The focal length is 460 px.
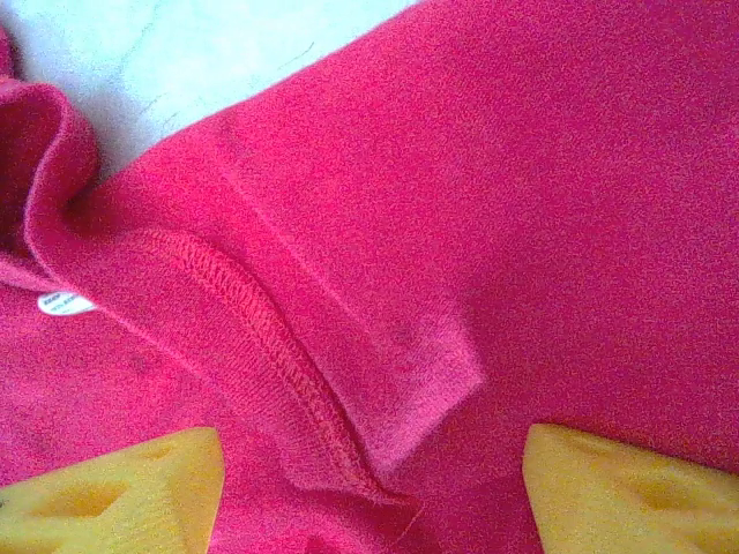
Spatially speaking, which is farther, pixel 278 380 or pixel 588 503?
pixel 278 380

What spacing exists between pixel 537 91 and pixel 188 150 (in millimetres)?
81

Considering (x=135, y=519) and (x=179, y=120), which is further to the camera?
(x=179, y=120)

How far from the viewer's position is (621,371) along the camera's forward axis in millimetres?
81

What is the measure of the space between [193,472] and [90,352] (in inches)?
3.13

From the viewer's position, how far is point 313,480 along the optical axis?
0.353 feet

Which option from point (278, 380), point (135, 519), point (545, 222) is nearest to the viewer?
point (135, 519)

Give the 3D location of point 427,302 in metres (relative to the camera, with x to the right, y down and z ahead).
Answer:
(0.013, 0.005, 0.093)

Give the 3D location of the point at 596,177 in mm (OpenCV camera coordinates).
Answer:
(40, -18, 78)

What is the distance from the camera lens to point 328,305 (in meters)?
0.103

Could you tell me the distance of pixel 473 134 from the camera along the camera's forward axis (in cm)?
8.4

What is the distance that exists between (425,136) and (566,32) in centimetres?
2.9

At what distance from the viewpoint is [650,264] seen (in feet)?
0.252

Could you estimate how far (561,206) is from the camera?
81mm

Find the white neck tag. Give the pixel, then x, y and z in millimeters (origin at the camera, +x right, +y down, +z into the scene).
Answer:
(66, 304), at (-87, 7, 131)

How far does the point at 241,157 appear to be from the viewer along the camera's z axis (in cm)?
10.6

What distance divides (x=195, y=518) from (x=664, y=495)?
0.259 feet

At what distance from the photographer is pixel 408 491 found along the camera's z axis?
102 millimetres
